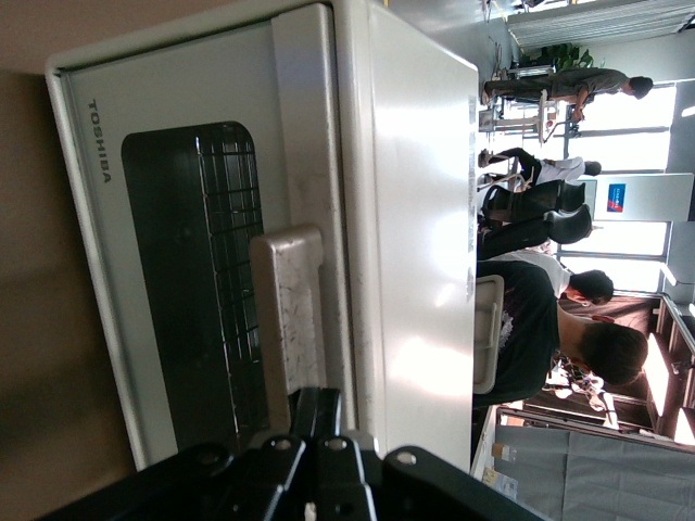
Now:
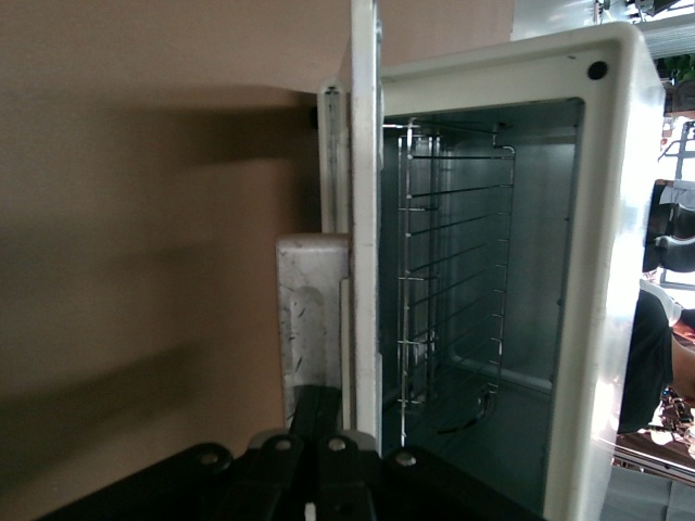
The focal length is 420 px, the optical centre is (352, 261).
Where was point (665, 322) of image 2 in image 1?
[550, 291]
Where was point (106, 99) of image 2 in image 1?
out of view
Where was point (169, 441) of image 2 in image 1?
out of view
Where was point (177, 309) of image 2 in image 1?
out of view
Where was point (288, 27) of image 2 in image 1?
out of view
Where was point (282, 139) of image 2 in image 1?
[11, 134]
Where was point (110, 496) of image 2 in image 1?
on the gripper
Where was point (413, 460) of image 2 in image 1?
on the gripper
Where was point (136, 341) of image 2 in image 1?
out of view
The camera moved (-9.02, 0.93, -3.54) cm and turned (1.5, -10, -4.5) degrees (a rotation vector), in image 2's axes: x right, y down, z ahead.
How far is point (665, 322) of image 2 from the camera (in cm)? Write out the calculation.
Match in image 1: (550, 291)
Lens distortion: small
With the camera's turn undone = (550, 291) rotated by (-1.5, 10, 4.5) degrees = (645, 326)
Parallax in x = 645 - 665 = -20 px
Pixels from centre = 645 - 352 = 293 px
Depth = (focal length × move right - pixels from centre × move ahead) / parallax = (420 × (-9.02) - 293 × (-3.54)) / (-20) = (-3788.4 - (-1037.22)) / (-20) = -2751.18 / (-20) = 137.6 cm
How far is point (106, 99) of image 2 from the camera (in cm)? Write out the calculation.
Match in image 1: out of view, so can't triangulate
Estimated depth ≈ 20.4 cm
